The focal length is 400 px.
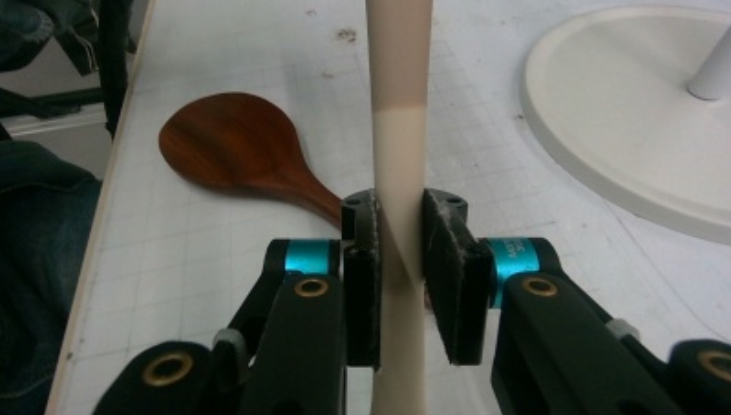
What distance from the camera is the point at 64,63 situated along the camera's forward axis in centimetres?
155.8

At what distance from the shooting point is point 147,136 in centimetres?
26.5

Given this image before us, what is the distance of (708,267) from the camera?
18.6 centimetres

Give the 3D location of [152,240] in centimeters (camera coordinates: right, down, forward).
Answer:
(-11.5, 1.8, 21.3)

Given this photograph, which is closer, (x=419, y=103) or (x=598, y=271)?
(x=419, y=103)

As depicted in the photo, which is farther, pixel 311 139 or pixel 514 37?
pixel 514 37

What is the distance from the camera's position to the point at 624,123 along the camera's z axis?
23.2 cm

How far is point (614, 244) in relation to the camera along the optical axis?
0.20 metres

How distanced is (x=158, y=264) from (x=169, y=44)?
22.2 centimetres

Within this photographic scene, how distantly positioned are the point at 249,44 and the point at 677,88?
1.001ft

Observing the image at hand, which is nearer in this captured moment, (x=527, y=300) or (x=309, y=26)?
(x=527, y=300)

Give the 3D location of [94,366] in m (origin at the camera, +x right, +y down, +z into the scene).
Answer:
(-0.120, 0.071, 0.173)

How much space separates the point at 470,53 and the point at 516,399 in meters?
0.28

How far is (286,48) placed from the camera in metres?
0.32

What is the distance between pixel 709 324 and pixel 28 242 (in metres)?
0.43

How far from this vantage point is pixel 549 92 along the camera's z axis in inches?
9.89

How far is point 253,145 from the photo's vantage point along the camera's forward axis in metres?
0.24
